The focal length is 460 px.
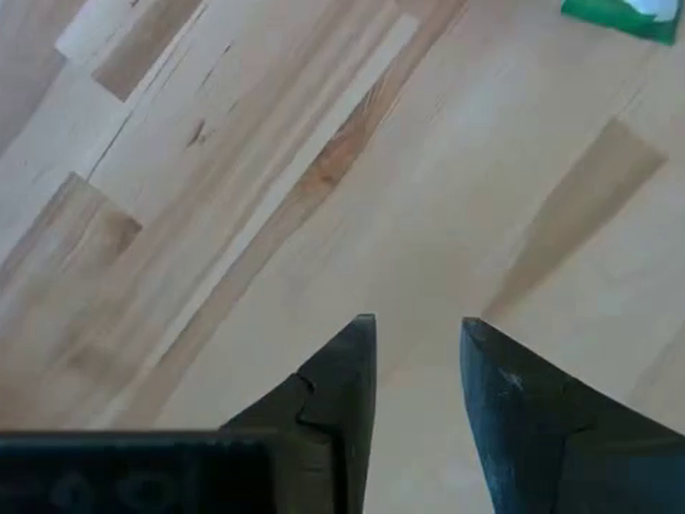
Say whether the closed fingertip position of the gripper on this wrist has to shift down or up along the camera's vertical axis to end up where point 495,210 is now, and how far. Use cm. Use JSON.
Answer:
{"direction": "up", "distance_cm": 4.1}

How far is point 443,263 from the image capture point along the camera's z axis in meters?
0.205

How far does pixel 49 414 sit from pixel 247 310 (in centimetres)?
10.7

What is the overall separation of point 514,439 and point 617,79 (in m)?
0.190

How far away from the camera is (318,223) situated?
0.696 ft

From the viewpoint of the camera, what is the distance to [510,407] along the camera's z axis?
0.240 ft

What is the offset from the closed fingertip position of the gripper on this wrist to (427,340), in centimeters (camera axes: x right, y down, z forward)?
(1.9, 1.8, 9.7)

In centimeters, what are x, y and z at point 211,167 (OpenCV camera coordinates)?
(-5.9, -4.1, 21.9)

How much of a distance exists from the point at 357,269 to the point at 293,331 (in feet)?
0.134

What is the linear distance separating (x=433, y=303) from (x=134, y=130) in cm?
15.9

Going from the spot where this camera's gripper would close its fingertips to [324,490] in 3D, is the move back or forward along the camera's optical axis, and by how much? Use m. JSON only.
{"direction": "back", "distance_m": 0.054}

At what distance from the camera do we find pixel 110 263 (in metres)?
0.224

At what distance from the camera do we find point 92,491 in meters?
0.038

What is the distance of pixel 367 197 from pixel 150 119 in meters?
0.108

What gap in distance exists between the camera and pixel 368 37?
21.0 cm

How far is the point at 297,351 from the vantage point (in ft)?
0.698

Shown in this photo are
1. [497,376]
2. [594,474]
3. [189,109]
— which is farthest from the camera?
[189,109]

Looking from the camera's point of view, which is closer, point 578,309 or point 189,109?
point 578,309

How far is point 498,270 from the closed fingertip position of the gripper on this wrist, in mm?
107

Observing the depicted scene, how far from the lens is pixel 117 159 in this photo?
22.4cm

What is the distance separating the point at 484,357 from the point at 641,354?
0.155 m

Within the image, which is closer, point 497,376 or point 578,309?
point 497,376

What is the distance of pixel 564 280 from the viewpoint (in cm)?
19.8

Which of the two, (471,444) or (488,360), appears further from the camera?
(471,444)

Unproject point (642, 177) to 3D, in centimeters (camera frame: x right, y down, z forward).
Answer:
(13.4, -3.5, 19.4)

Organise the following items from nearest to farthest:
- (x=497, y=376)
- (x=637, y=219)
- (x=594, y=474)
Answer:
(x=594, y=474) → (x=497, y=376) → (x=637, y=219)

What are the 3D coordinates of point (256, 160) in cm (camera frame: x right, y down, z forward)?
(-3.9, -4.4, 21.6)
